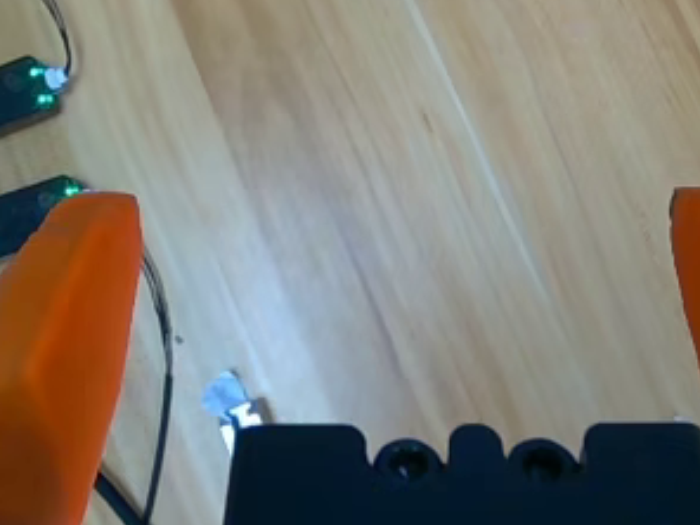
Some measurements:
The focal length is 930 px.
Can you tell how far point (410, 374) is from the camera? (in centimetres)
35.5 centimetres
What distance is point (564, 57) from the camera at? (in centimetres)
35.6 centimetres
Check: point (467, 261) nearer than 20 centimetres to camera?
No
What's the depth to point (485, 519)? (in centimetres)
7.6 centimetres
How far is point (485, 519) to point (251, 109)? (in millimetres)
307 millimetres
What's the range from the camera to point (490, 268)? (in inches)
14.0 inches
